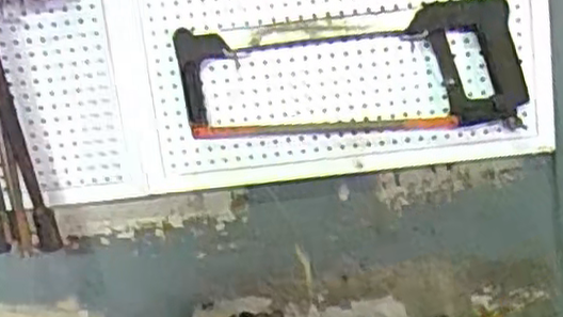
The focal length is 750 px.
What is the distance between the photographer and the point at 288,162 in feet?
2.991

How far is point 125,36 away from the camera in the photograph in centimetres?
91.5

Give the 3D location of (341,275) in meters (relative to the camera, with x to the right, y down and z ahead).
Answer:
(0.079, 0.152, 0.974)

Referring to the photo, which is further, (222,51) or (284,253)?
(284,253)

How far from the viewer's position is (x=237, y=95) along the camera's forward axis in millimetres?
902

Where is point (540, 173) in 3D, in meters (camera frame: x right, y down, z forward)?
(0.328, 0.019, 0.929)

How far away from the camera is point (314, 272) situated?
973 mm

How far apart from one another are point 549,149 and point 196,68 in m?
0.443

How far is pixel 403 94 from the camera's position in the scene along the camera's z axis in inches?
34.82

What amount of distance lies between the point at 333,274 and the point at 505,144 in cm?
27.7

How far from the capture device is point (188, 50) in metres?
0.893

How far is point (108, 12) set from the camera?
90.2 centimetres

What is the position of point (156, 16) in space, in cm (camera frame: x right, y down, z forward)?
(-15.2, -17.3, 92.3)

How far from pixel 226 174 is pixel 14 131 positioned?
259 millimetres

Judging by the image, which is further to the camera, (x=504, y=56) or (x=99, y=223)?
(x=99, y=223)

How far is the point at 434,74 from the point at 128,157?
1.267ft

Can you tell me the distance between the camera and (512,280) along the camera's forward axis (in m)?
0.975

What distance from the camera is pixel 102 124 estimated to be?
92.2 cm

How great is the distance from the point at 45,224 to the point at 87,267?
0.345 ft

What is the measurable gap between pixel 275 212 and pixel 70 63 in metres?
0.307

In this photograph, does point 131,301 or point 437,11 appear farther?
point 131,301
